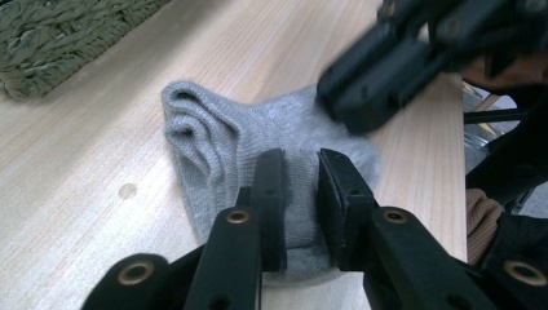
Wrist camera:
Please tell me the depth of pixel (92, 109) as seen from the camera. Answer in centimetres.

About 11.6 centimetres.

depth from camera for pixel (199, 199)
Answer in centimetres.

About 9.4 centimetres.

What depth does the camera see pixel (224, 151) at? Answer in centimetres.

About 9.2 centimetres.

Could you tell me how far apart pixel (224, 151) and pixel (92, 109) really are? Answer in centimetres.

About 6.7 centimetres.

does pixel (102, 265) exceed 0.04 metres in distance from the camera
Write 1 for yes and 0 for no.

1

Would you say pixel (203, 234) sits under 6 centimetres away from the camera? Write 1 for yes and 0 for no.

0

